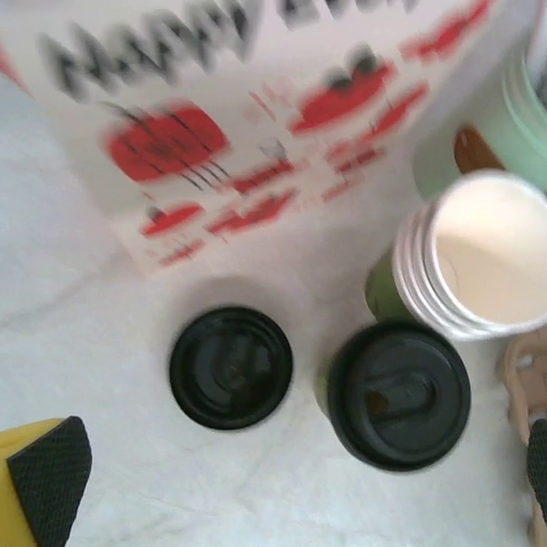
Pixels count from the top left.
Q: To push the takeout coffee out of the shot without it ever being centred, should the camera turn left or right?
A: Left
Q: Which way would a fan aimed from the takeout coffee at the loose lid push the air, left or right as seen by the camera?
A: Left
